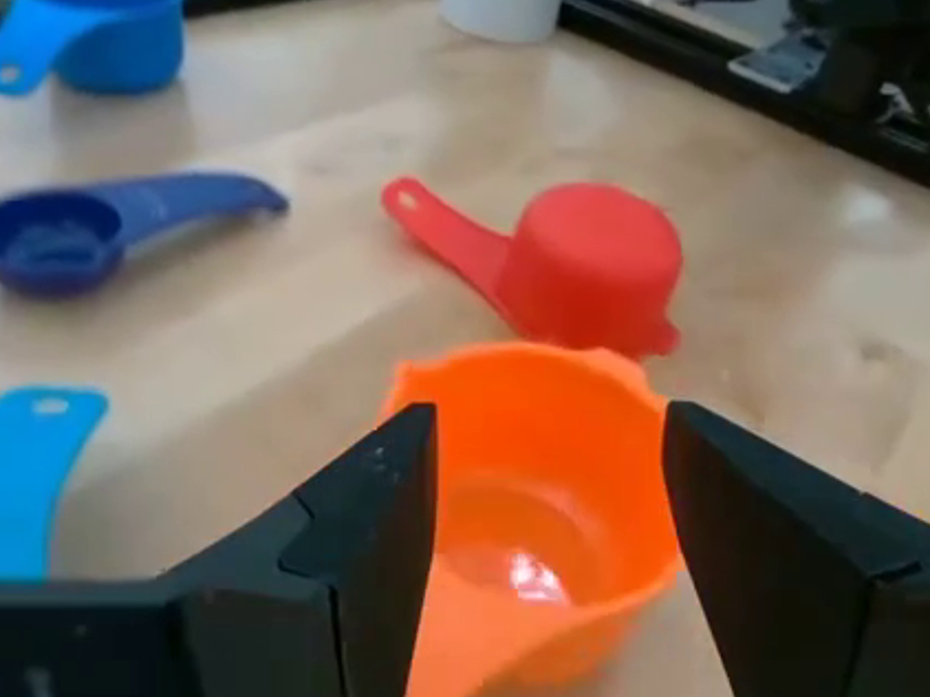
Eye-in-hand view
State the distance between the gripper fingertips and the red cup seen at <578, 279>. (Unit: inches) 6.8 in
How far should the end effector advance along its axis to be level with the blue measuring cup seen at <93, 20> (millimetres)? 279 mm
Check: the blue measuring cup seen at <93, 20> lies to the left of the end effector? yes
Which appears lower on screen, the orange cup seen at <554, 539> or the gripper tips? the orange cup seen at <554, 539>
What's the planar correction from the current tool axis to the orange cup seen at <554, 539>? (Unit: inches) 0.4 in right, 3.4 in down
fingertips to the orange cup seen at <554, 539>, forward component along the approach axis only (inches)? 3.6 in
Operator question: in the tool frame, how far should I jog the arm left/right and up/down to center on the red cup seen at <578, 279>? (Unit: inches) 0.9 in right, 0.9 in down
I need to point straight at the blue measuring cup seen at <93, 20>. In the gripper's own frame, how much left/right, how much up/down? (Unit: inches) 8.1 in left, 3.0 in up
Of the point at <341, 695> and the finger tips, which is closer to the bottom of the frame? the point at <341, 695>
